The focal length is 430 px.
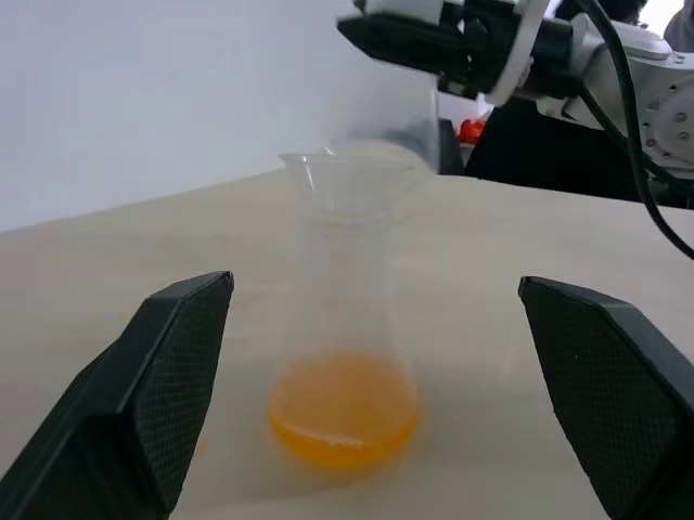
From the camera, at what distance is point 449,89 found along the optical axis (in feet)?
0.836

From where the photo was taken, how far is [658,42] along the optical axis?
0.804 ft

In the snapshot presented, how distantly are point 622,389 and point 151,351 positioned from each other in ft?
0.238

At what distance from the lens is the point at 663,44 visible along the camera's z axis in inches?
9.61

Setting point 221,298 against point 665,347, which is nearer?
point 665,347

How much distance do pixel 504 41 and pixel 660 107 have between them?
10.2cm

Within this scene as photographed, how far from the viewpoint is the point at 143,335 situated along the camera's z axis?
66 millimetres

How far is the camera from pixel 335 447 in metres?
0.226

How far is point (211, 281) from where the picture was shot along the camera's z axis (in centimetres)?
9.0

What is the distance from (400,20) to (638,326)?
0.674 feet

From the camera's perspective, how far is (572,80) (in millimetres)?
247

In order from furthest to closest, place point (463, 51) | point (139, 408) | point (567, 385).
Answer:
point (463, 51) > point (567, 385) > point (139, 408)

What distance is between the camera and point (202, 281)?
0.090 metres

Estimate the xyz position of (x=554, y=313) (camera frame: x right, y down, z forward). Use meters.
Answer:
(0.042, 0.011, 0.087)

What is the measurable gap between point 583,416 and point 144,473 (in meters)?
0.073

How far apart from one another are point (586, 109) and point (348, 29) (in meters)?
0.150

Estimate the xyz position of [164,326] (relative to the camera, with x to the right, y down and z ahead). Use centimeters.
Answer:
(-2.9, 1.0, 6.8)

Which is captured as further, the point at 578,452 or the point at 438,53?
the point at 438,53

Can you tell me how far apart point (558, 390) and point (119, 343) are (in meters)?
0.080

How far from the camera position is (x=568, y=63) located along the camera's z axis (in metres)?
0.244

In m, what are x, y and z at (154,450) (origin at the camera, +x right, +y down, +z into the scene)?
(-0.028, 0.028, 0.062)

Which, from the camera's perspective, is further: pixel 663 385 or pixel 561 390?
pixel 561 390

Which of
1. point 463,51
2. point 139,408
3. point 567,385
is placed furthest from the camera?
point 463,51
